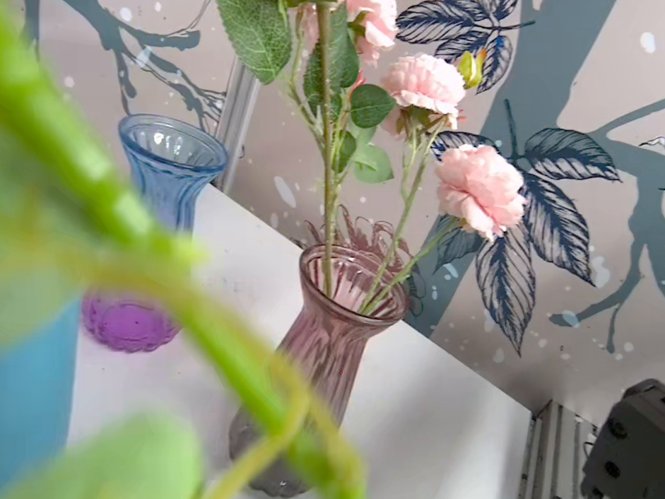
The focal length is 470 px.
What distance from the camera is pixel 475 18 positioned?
676 mm

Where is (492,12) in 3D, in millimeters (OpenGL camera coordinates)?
(224, 308, -664)

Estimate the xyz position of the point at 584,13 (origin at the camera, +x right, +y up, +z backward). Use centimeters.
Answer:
(32.6, 28.5, -61.2)

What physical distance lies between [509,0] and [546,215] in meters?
0.286

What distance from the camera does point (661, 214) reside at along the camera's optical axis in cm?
63.0

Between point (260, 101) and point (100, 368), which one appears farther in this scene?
point (260, 101)

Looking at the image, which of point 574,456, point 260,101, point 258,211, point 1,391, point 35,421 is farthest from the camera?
point 258,211

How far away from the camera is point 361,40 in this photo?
39.1 cm

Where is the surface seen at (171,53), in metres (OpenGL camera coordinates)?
(-0.247, 0.282, -0.749)

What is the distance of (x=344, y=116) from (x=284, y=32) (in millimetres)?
153

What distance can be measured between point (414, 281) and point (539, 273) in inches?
8.18

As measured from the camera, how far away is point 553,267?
2.345 feet

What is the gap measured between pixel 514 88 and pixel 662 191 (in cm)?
23.6

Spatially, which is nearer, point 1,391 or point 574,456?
point 1,391

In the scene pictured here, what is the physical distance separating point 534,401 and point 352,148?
1.988 ft

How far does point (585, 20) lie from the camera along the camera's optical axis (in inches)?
24.14

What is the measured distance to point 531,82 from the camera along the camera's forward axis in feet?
2.175

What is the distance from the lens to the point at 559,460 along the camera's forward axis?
2.148 feet

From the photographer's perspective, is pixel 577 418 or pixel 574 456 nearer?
pixel 574 456

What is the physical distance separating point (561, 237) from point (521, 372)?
0.230 meters

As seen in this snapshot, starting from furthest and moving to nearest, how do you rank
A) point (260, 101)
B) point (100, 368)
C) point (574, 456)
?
point (260, 101)
point (574, 456)
point (100, 368)

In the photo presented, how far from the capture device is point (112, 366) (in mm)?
502

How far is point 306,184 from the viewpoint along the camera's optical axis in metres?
0.894
